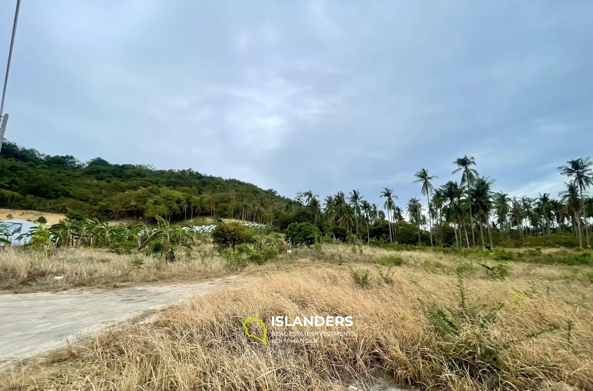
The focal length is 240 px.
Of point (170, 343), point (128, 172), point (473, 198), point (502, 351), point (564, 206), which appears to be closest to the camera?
point (502, 351)

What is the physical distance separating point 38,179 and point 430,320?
7657 cm

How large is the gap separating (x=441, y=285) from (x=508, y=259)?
17437 millimetres

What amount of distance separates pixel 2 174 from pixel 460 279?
8477 centimetres

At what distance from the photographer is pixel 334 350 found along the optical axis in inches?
109

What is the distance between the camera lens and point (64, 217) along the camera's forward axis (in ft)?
144

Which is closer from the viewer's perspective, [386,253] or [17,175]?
[386,253]

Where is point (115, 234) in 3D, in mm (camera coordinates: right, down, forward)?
(-13988, 2983, 18547)

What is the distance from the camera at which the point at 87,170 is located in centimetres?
7450

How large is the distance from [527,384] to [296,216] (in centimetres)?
4916

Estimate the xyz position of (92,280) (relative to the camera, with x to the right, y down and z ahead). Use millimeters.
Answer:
(-6480, 2696, 7617)

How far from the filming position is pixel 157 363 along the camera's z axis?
2.53m

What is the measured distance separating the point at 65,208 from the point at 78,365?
64.2m

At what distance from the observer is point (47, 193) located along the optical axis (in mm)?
51906

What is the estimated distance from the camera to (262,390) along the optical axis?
7.15 ft

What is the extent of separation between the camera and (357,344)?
2.88 m

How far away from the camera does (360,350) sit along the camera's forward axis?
2.75m

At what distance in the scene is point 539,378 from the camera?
2.16 meters

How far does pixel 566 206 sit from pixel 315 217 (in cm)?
4197

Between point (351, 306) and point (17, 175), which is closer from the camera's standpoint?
point (351, 306)

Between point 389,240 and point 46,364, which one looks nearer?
point 46,364

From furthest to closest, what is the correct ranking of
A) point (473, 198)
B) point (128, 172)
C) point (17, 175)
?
point (128, 172)
point (17, 175)
point (473, 198)

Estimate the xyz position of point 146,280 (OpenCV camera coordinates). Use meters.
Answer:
(-5.08, 2.90, 8.13)
